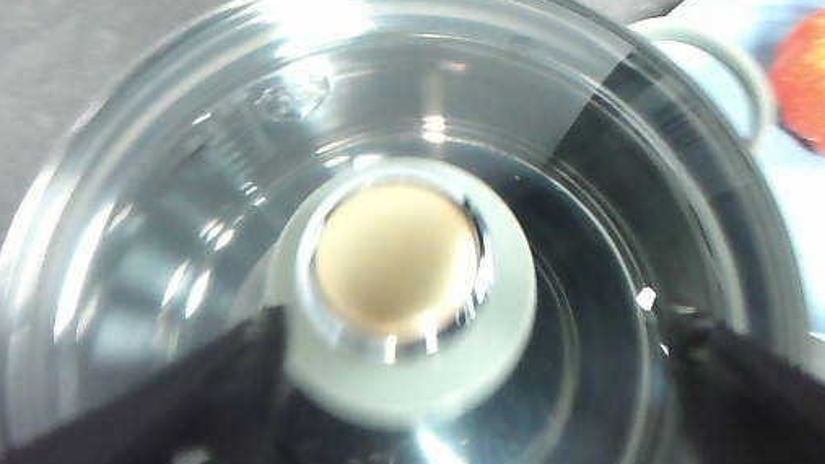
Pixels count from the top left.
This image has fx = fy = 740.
how wide is the knob, more than 3 centimetres?
A) No B) Yes
B)
Find the distance between the knob and the camera.
A) 17.8 centimetres B) 11.1 centimetres
A)
